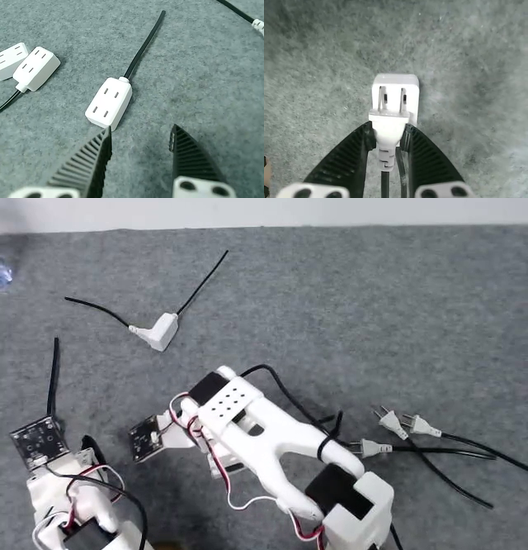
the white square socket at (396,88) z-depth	12.6 centimeters.
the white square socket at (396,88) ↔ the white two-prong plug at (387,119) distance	2.2 centimeters.
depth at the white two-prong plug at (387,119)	11.8 centimeters.
